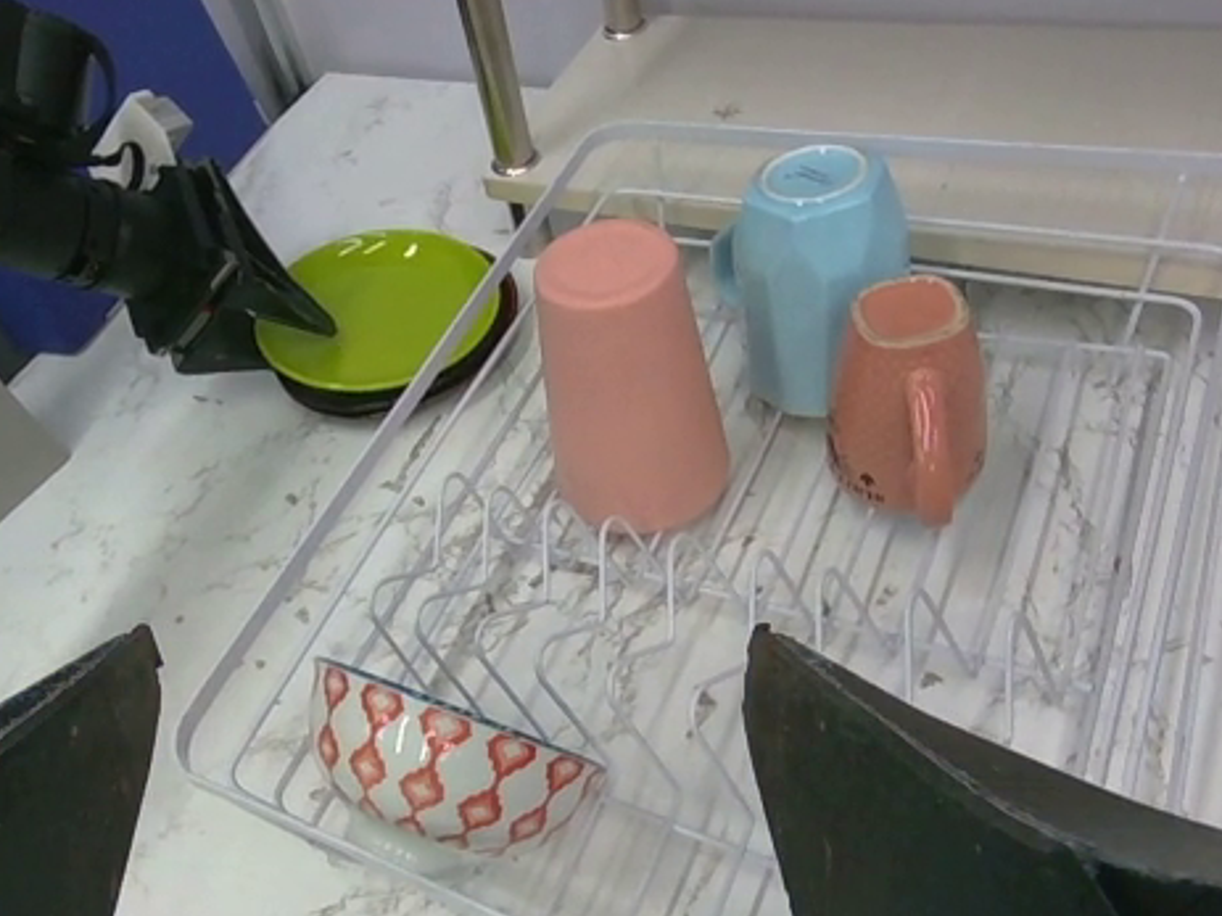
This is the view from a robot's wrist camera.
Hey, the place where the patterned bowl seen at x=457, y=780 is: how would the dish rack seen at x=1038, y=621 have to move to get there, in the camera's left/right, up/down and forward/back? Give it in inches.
9.8 inches left, 1.6 inches down, 4.1 inches back.

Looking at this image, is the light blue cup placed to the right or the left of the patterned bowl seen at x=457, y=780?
Right.

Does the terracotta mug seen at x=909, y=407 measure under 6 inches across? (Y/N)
Y.

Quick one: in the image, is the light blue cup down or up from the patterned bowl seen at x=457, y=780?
Up.

